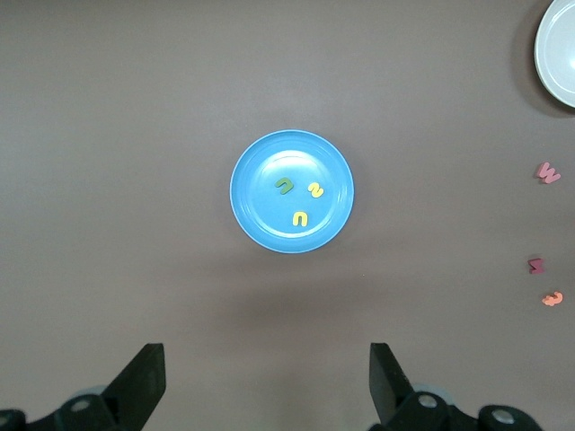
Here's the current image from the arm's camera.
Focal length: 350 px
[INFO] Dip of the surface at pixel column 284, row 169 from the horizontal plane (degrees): 1
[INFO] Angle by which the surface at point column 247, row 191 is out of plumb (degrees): 69
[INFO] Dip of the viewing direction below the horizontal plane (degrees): 83
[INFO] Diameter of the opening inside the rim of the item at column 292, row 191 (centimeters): 18
